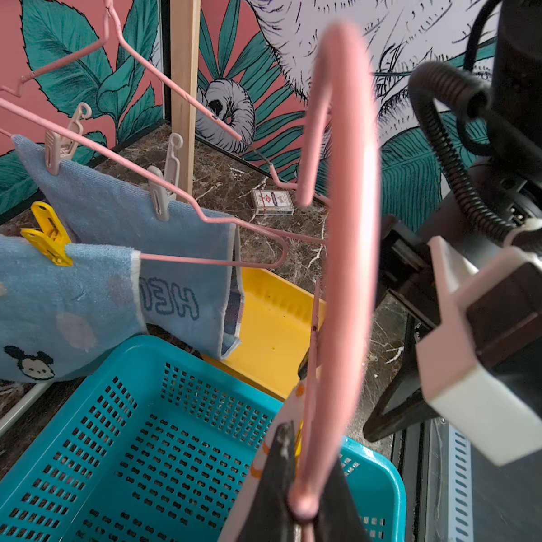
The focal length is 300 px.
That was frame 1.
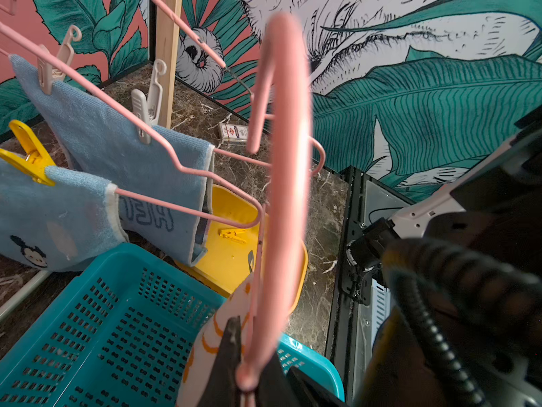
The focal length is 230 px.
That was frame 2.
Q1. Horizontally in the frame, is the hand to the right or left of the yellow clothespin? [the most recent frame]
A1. right

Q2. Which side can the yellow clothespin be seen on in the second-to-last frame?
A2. left

